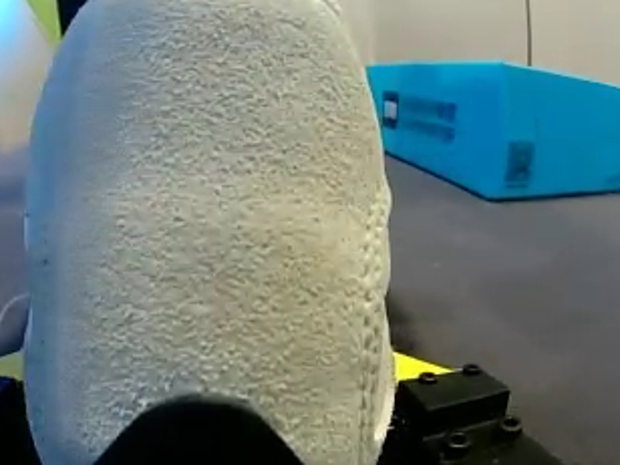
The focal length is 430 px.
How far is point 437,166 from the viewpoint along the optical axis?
1.697 feet

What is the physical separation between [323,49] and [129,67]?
33 millimetres

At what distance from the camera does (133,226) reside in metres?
0.058

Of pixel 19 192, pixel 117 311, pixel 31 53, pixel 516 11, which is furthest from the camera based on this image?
pixel 516 11

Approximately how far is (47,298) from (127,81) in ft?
0.123

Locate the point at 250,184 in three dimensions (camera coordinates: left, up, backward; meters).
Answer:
(0.009, 0.007, -0.062)

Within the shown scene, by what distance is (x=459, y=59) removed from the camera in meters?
1.737

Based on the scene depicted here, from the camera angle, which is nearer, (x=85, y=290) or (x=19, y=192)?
(x=85, y=290)

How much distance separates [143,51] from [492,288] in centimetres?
23.9

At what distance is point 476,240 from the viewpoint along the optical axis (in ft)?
1.032

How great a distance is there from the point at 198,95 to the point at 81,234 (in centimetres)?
2.8

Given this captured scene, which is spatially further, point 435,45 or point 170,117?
point 435,45

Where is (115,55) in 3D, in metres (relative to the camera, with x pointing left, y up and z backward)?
(0.030, 0.028, -0.058)

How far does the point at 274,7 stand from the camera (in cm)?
6.5

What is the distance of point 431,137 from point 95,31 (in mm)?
509

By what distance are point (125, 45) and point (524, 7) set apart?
2.167 meters

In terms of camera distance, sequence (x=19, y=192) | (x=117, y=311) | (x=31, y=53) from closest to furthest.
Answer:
1. (x=117, y=311)
2. (x=19, y=192)
3. (x=31, y=53)

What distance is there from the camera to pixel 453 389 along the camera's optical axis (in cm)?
8.3

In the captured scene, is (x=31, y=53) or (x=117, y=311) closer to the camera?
(x=117, y=311)

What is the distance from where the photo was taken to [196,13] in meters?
0.060

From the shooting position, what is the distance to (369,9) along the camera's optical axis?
166.8cm

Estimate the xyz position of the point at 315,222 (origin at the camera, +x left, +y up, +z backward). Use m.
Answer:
(-0.001, 0.002, -0.065)

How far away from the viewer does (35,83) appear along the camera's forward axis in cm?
151.3
